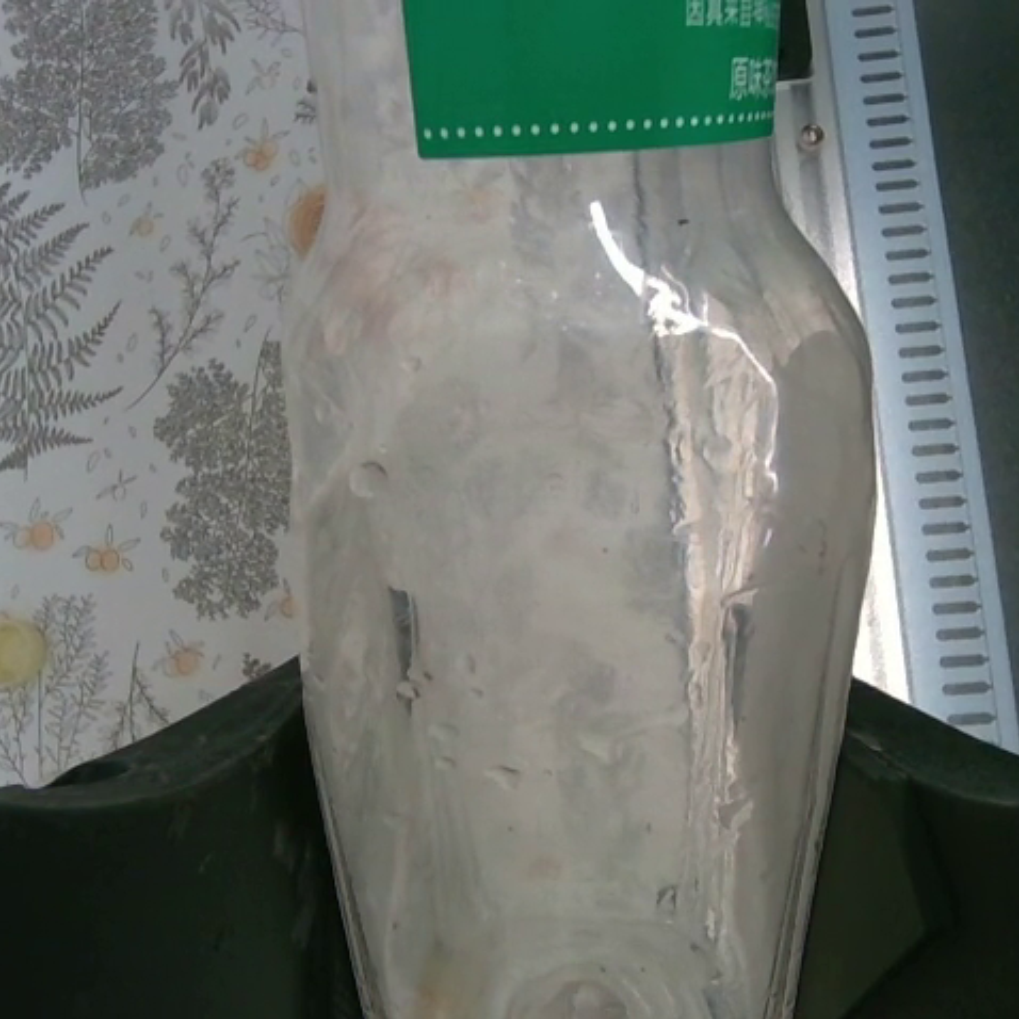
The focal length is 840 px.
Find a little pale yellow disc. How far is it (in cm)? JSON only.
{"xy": [5, 655], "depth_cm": 38.0}
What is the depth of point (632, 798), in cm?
8.2
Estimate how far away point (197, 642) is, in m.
0.37
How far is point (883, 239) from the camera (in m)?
0.37
